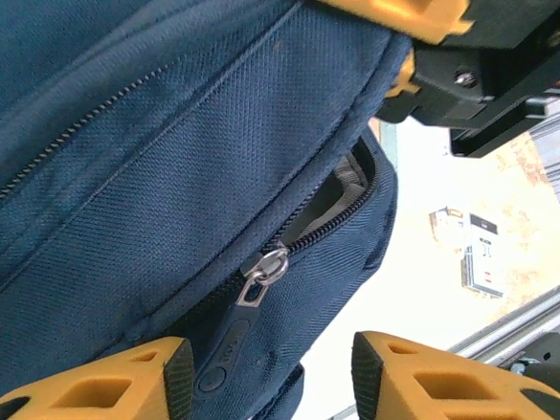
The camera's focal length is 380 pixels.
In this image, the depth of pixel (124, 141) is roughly 7.8 cm.
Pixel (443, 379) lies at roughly 7.1 cm from the camera.
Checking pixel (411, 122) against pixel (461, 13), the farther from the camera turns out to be pixel (411, 122).
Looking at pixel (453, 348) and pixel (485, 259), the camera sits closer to pixel (453, 348).
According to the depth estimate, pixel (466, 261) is 41.1 cm from the camera.
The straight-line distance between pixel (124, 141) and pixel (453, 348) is 38.3 cm.
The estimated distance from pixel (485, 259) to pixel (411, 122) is 17.5 cm.
